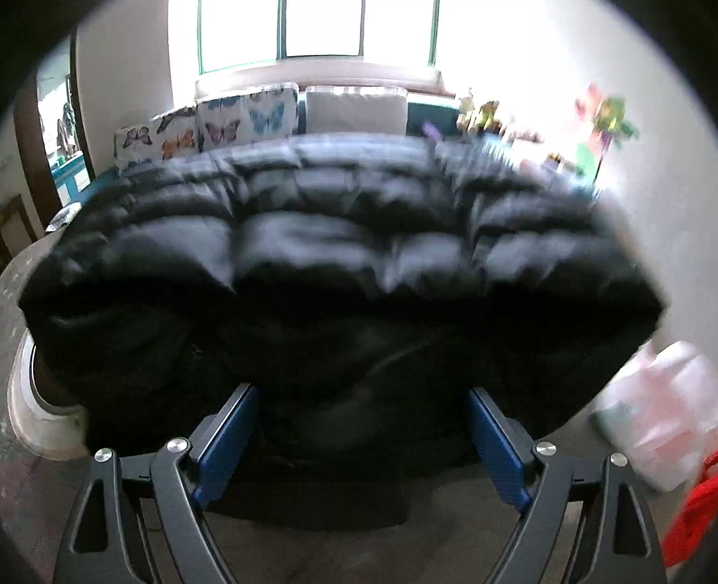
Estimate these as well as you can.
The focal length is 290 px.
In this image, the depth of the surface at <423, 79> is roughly 198.0 cm.
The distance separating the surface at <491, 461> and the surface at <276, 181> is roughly 16.7 cm.
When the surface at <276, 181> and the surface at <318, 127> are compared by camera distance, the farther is the surface at <318, 127>.
